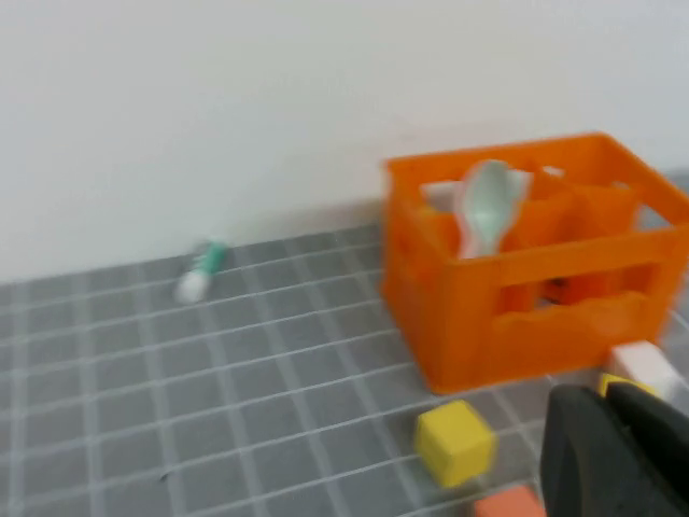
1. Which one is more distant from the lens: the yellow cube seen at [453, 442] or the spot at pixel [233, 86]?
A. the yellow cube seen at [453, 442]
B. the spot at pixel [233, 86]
B. the spot at pixel [233, 86]
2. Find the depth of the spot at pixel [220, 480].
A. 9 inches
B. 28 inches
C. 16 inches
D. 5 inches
C. 16 inches
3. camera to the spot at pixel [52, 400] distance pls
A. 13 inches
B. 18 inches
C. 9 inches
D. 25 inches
B. 18 inches
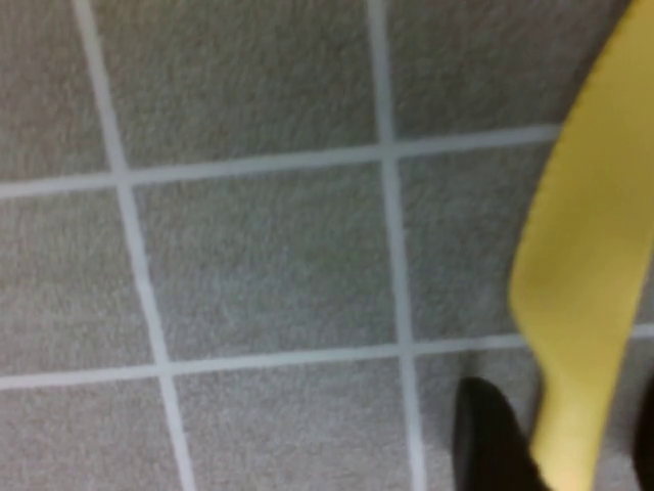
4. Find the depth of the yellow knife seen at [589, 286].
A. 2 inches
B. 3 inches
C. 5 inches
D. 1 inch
C. 5 inches
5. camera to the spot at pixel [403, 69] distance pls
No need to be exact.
4 inches
